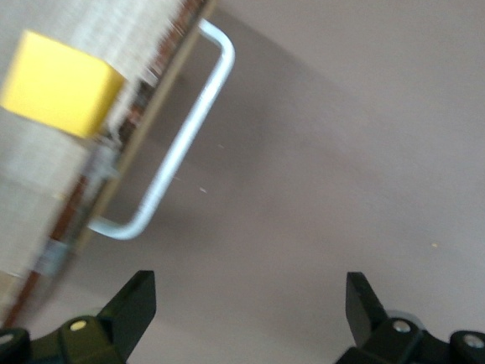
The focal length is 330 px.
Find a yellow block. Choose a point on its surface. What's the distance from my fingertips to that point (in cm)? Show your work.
Where the fingertips would meet: pixel (250, 289), depth ~ 16.4 cm
Yellow block: pixel (59, 86), depth ~ 19.2 cm
Forward = object depth - fingertip depth = 19.2 - 16.4 = 2.8 cm
Right of the fingertips ~ -11.6 cm
Down from the fingertips ~ -11.0 cm
Distance = sqrt(forward**2 + right**2 + down**2) = sqrt(2.8**2 + (-11.6)**2 + (-11.0)**2) = 16.2 cm
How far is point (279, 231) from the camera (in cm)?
39.7
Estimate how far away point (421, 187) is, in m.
0.427
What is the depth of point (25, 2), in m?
0.218
